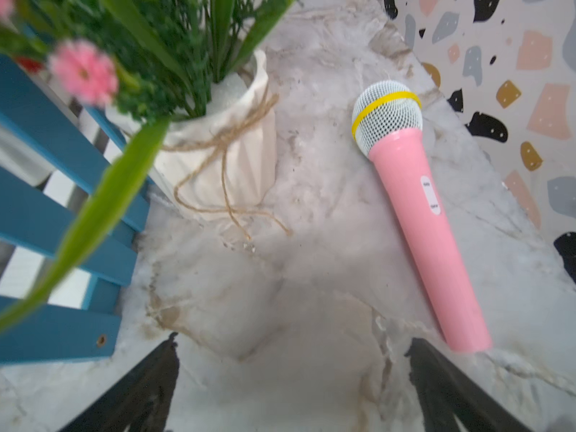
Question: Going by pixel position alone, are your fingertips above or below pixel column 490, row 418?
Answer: The fingertips appear above pixel column 490, row 418 in the image.

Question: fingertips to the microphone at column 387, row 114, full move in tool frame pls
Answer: In the end effector's own frame, reaching the microphone at column 387, row 114 takes a move of 2.4 inches right, 2.8 inches up and 4.5 inches forward.

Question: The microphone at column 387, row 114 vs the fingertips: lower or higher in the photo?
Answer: In the photo, the microphone at column 387, row 114 appears higher than the fingertips.

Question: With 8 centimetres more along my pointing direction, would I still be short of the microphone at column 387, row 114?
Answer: Yes.

